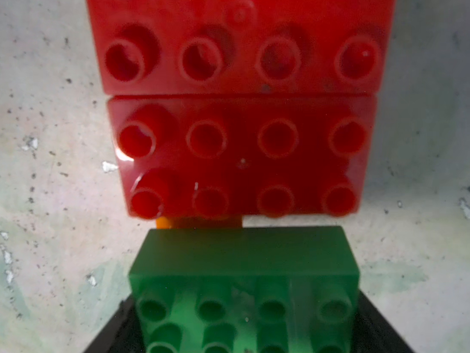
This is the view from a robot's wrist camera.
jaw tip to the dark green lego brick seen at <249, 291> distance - 1.0in.
